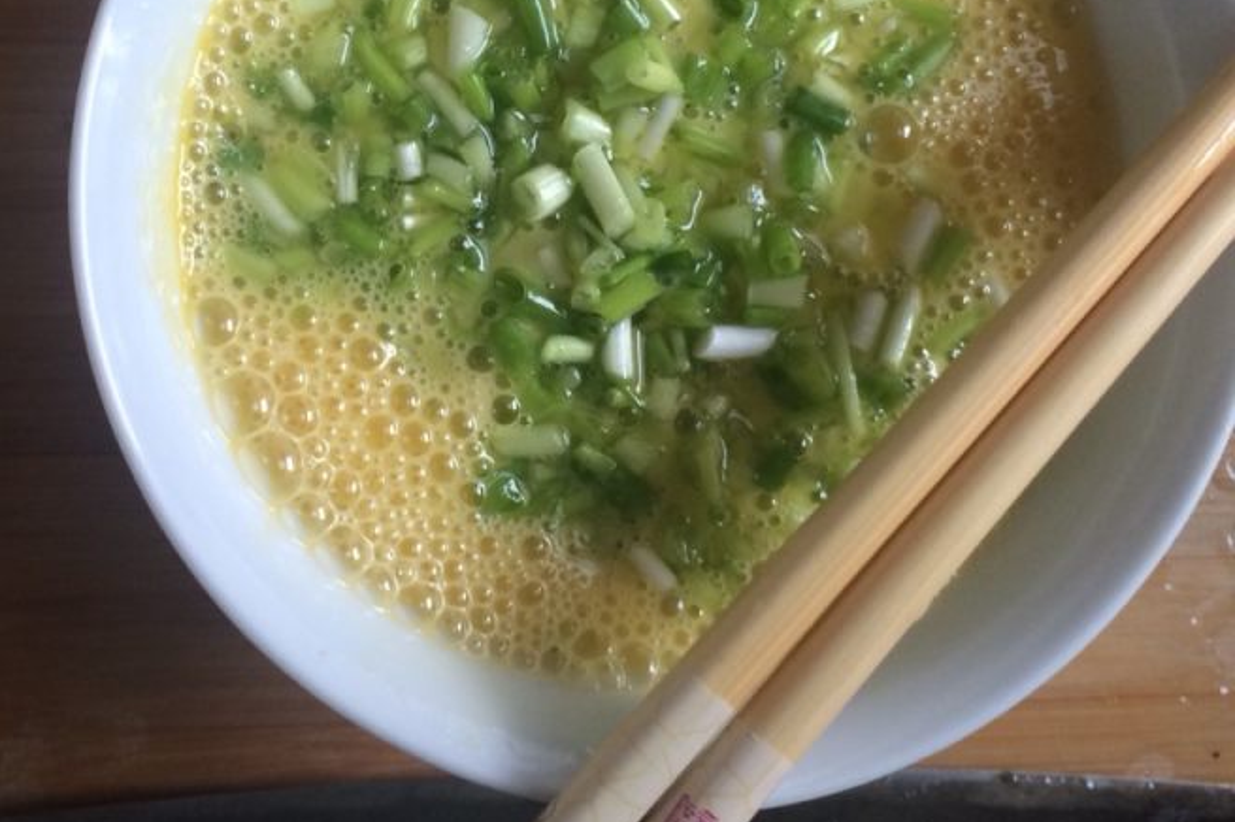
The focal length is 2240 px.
What's the range from the camera to the chopped green onion at (845, 374)?
a: 22.2 centimetres
b: 5.3 centimetres
c: 2.6 centimetres
d: 10.9 centimetres
Answer:
a: 22.2 centimetres
Figure out the length of the chopped green onion at (845, 374).
a: 2.5 centimetres
b: 10.3 centimetres
c: 1.2 centimetres
d: 5.0 centimetres
Answer:
c: 1.2 centimetres
What's the distance from my viewpoint to the yellow egg liquid at (404, 370)?
a: 22.2 centimetres
b: 11.0 centimetres
Answer:
a: 22.2 centimetres
